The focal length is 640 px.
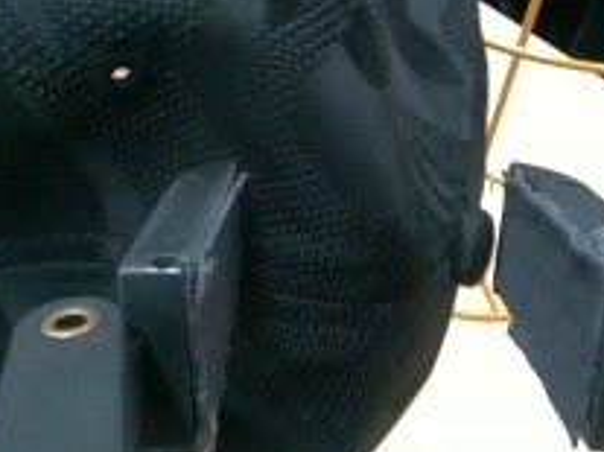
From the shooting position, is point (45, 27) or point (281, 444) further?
point (281, 444)

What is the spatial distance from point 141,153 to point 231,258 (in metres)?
0.025

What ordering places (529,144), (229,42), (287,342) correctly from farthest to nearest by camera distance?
(529,144) > (287,342) > (229,42)

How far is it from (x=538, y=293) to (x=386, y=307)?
0.030 m

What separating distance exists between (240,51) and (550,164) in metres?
0.487

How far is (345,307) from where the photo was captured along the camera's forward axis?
11.4 centimetres

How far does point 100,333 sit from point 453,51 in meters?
0.098

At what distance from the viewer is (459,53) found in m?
0.136

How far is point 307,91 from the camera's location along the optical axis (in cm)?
9.6

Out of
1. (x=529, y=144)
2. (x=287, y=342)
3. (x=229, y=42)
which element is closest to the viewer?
(x=229, y=42)

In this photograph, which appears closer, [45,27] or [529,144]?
[45,27]

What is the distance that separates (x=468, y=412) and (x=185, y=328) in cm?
30.5

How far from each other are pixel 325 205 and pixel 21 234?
0.055 m

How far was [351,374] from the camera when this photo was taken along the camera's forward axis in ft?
0.402

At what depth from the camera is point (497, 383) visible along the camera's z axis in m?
0.364

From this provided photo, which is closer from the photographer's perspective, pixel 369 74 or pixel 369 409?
pixel 369 74

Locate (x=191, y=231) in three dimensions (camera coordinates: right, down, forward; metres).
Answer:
(-0.014, 0.001, 0.079)

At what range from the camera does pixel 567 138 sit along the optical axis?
56.3 centimetres

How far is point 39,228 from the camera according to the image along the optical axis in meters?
0.113

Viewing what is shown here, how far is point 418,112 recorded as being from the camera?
0.399 feet

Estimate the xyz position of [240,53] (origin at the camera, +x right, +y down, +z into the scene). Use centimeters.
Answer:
(-0.9, -2.6, 9.4)

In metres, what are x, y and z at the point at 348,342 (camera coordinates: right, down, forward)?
(0.009, 0.021, 0.118)

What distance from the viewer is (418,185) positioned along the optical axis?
0.386 feet
